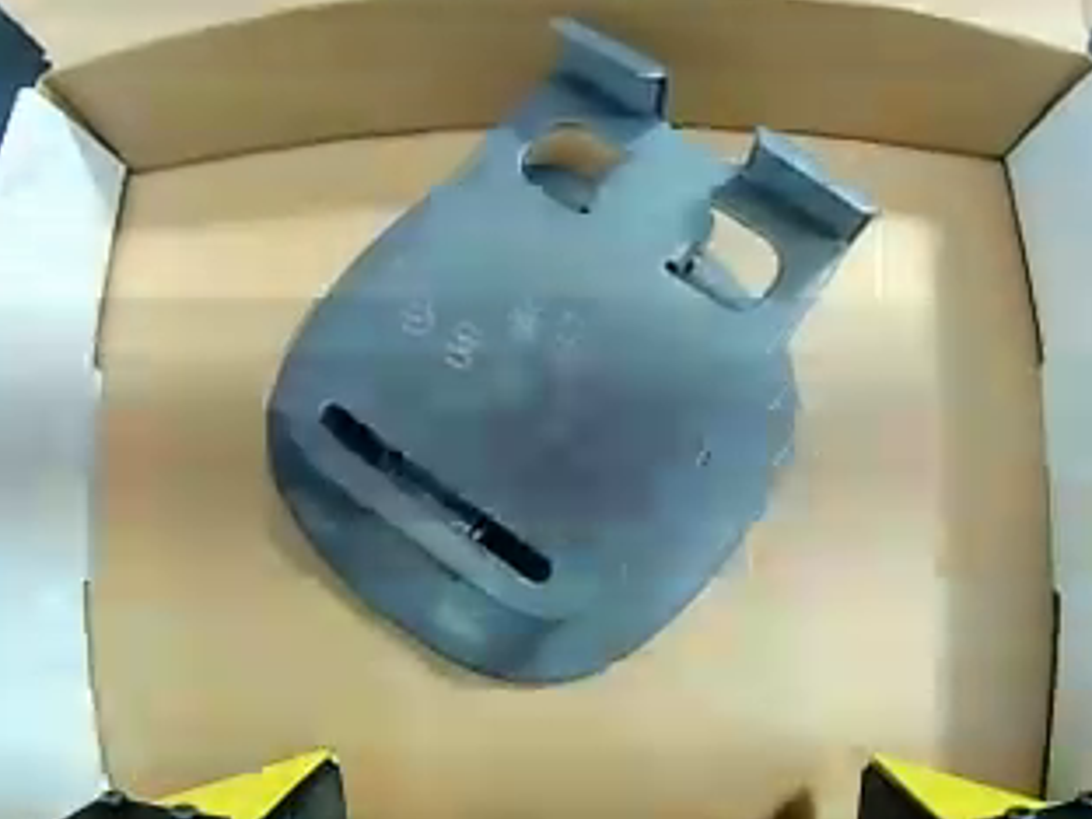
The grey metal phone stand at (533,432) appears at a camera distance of 0.10 m.
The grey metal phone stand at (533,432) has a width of 0.07 m.
